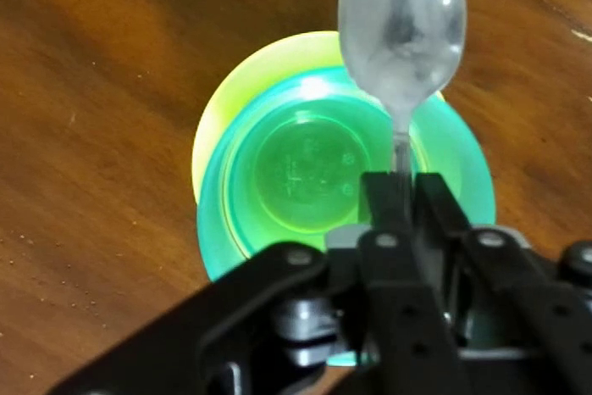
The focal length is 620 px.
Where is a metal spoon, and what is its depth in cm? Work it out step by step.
Pixel: (402, 12)
Edges: (340, 32), (465, 32)
Span in the image = 465 - 340 = 125 px
Real span ≈ 3.5 cm
Depth = focal length · real span / span in the image = 620 · 3.5 / 125 = 17.4 cm
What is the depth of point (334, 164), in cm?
30.8
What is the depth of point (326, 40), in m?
0.27
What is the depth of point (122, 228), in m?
0.32
